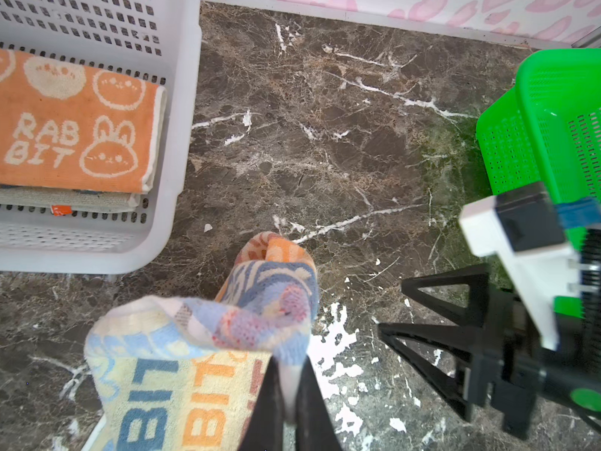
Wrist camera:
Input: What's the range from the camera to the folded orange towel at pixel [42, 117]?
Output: approximately 23.1cm
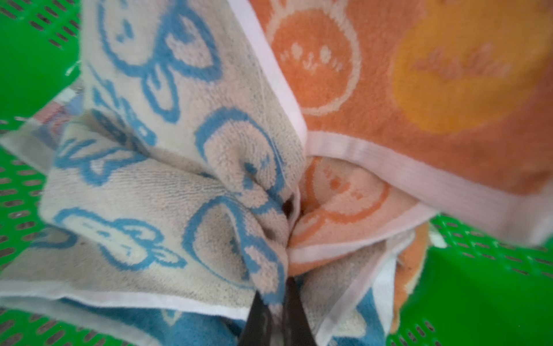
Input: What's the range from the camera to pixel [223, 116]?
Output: approximately 7.1cm
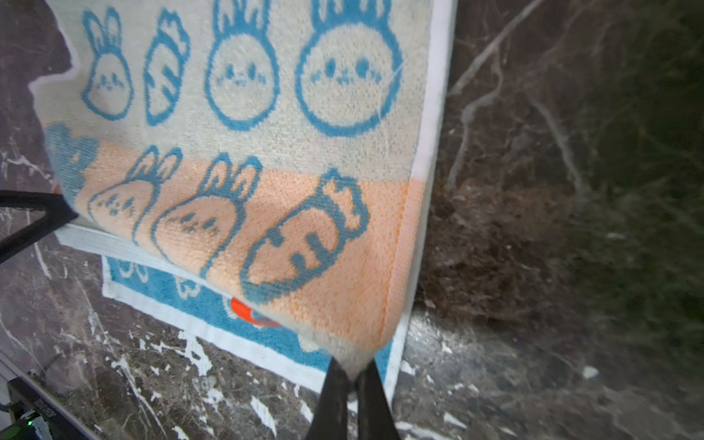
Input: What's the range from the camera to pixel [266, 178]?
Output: approximately 12.4cm
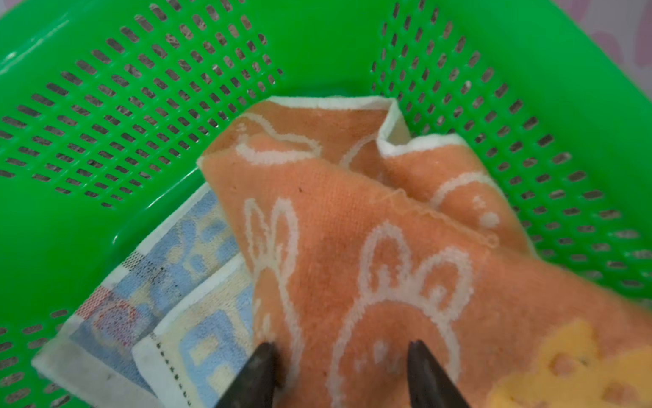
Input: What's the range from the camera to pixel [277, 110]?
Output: approximately 14.1cm
